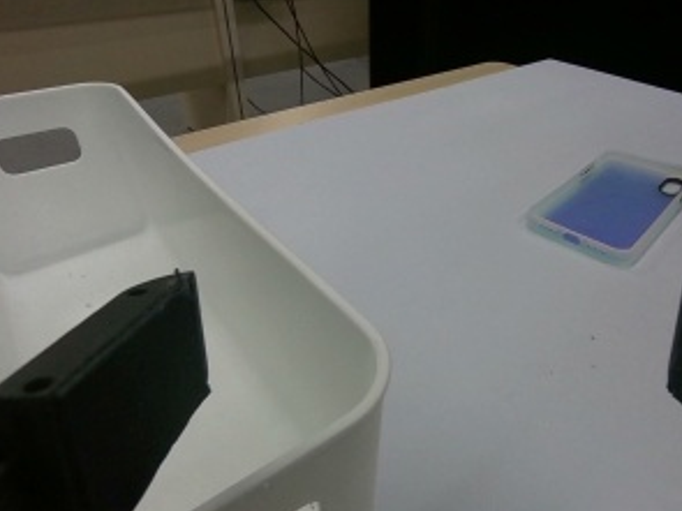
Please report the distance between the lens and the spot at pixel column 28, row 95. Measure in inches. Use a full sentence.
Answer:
Along the camera's viewing axis, the spot at pixel column 28, row 95 is 11.1 inches out.
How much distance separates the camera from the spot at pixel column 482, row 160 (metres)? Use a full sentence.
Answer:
From where the picture was taken, the spot at pixel column 482, row 160 is about 0.419 metres away.
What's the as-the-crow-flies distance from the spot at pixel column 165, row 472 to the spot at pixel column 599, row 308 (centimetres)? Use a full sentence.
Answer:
The segment joining the spot at pixel column 165, row 472 and the spot at pixel column 599, row 308 has a length of 22.8 centimetres.
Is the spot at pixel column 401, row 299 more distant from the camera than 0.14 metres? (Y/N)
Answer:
Y.
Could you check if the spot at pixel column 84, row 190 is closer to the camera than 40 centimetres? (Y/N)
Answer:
Y.
